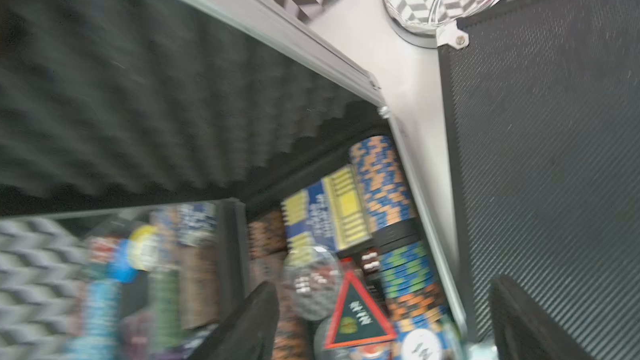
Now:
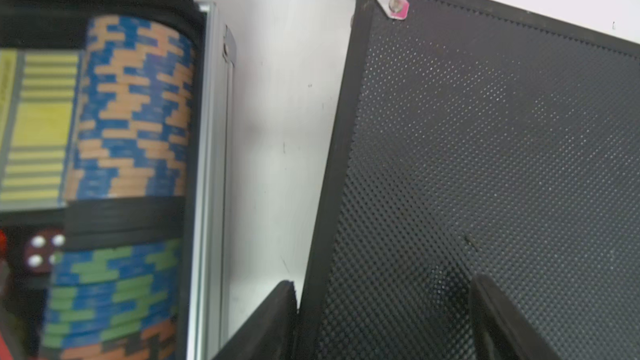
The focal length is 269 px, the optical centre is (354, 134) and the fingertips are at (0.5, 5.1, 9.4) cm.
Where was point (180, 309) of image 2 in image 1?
[437, 277]
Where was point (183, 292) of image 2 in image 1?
[434, 267]
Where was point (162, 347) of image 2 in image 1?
[439, 296]
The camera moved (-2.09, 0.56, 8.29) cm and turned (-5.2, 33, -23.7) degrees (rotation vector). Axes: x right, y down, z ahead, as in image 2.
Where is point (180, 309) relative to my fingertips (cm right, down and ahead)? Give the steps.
Same point in image 1: (437, 277)
Lens distortion: small
With the camera's turn undone = (437, 277) rotated by (5.2, -33, 23.7) degrees = (221, 242)
Disparity in y = 242 - 309 = -67 px
Pixels from centre = 242 - 134 = 108 px
Depth = (focal length * move down - pixels from centre * move ahead) / disparity = (269 * 0.56 - 108 * 8.29) / (-67) = (150.64 - 895.32) / (-67) = -744.68 / (-67) = 11.1 cm
Right of the camera: about -7.2 cm
Down from the camera: about 6.8 cm
Offset = (right, down, depth) - fingertips = (-7.2, 6.8, 11.1) - (0.5, 5.1, 9.4) = (-7.7, 1.7, 1.7) cm
Between the fingers? no
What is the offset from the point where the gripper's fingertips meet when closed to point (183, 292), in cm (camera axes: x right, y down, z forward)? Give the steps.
Same point in image 1: (434, 267)
Lens distortion: small, but non-square pixels can throw off triangulation
Estimated depth: about 10.7 cm
Right of the camera: about -6.9 cm
Down from the camera: about 5.9 cm
Offset = (right, down, depth) - fingertips = (-6.9, 5.9, 10.7) - (0.5, 5.1, 9.4) = (-7.4, 0.8, 1.3) cm
Between the fingers? no
